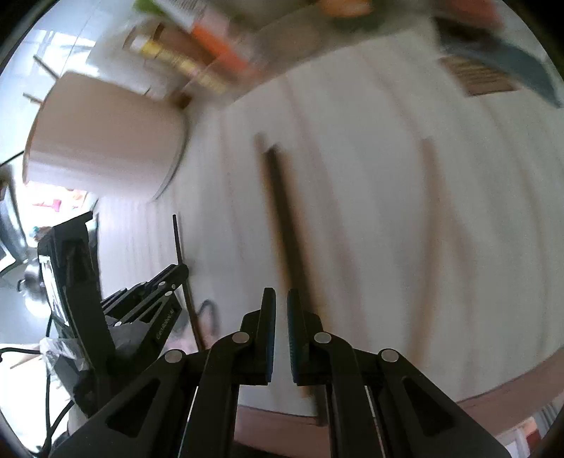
**Assess if point (230, 195) is at a larger distance from the camera than point (345, 267).**
Yes.

**Assess if point (312, 262) is at a larger distance from the camera than point (121, 228).**
No.

**Assess if point (449, 171) is at a larger distance from the camera than point (257, 276).**
No.

